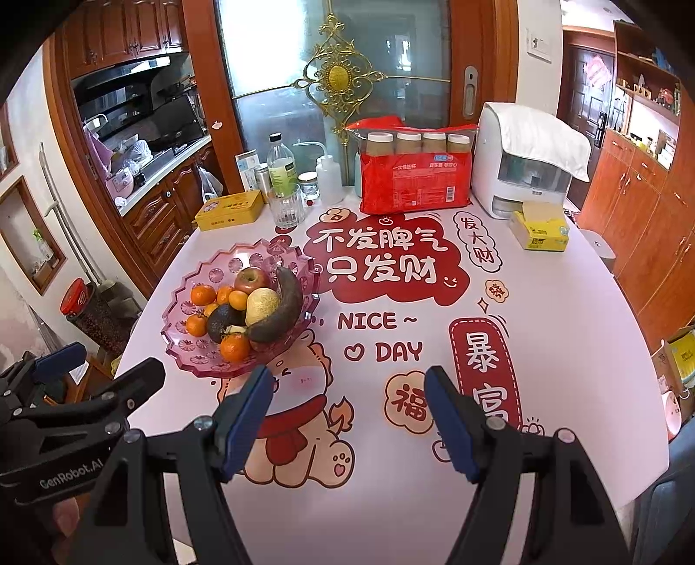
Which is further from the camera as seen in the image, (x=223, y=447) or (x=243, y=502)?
(x=243, y=502)

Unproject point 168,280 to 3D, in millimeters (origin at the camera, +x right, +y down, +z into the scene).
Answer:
(-435, -44, 535)

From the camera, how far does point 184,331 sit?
381 mm

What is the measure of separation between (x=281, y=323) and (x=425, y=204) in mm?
456

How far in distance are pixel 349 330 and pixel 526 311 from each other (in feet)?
1.058

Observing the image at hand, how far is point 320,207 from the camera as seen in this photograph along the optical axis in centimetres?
66.2

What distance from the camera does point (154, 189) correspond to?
1154 mm

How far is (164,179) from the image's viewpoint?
1.224m

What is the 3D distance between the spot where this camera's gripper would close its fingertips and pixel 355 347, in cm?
26.7

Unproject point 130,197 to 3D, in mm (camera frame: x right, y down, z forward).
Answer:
(-1159, -540, 984)

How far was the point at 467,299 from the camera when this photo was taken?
0.434 meters

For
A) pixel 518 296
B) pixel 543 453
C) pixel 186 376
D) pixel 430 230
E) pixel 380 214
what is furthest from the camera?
pixel 380 214

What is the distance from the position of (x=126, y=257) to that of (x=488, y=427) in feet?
4.822

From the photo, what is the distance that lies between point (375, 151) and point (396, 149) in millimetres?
48

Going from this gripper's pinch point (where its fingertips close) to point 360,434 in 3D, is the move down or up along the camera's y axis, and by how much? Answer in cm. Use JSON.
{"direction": "down", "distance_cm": 13.6}

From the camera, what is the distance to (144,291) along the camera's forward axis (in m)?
1.139

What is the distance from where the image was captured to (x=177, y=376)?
373 mm

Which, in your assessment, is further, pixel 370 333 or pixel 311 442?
pixel 370 333

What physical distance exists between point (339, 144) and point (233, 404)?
76.1 cm

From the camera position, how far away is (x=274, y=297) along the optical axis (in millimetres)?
381

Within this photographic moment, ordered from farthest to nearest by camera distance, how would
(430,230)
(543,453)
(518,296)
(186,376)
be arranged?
(430,230), (518,296), (186,376), (543,453)

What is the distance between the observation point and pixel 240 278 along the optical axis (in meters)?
0.418

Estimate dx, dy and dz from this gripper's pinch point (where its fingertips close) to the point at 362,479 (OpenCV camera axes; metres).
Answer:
(0.016, 0.182, 0.141)

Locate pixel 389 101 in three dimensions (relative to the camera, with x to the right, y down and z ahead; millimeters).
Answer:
(108, -525, 555)

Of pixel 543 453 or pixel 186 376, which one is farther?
pixel 186 376

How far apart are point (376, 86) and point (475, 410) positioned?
74.2 centimetres

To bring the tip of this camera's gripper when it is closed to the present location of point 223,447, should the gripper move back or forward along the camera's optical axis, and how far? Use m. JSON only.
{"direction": "back", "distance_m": 0.062}
